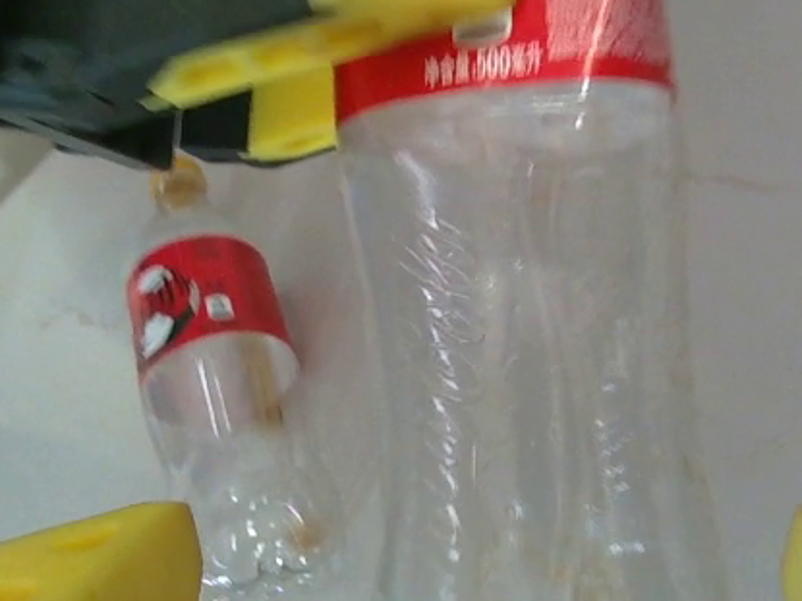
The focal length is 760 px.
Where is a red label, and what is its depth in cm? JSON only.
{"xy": [200, 286], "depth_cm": 34.3}
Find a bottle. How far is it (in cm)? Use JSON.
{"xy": [217, 360], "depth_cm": 32.5}
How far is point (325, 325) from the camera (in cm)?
38.9
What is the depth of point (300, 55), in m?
0.122
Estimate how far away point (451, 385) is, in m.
0.132
